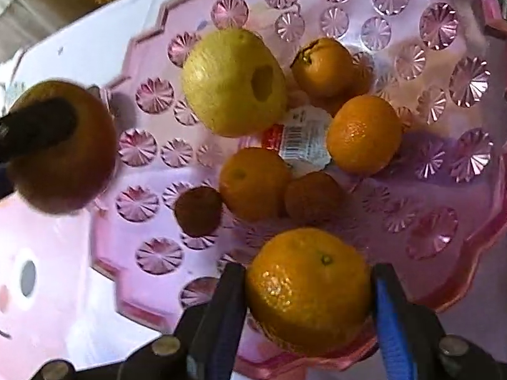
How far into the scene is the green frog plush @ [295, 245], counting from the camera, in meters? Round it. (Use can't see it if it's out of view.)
can't see it
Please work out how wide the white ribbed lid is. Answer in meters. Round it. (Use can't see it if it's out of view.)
can't see it
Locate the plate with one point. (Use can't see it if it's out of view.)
[487, 143]
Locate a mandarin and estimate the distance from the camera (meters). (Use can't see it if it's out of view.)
[310, 291], 0.11 metres
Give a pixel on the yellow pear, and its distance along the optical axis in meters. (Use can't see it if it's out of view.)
[231, 84], 0.21 metres
